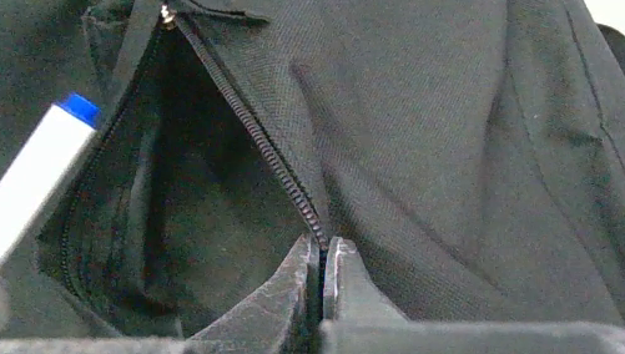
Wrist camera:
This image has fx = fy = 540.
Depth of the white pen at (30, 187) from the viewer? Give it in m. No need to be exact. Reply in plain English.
The white pen at (30, 187) lies at roughly 0.14 meters from the camera.
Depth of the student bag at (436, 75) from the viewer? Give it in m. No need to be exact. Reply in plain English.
The student bag at (436, 75) lies at roughly 0.20 meters from the camera.
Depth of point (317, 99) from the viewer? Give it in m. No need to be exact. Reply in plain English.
Point (317, 99) lies at roughly 0.18 meters from the camera.
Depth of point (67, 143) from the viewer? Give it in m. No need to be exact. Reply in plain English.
Point (67, 143) lies at roughly 0.14 meters from the camera.
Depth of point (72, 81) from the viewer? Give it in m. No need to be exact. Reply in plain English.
Point (72, 81) lies at roughly 0.22 meters from the camera.
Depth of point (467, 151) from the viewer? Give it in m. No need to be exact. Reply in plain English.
Point (467, 151) lies at roughly 0.20 meters from the camera.
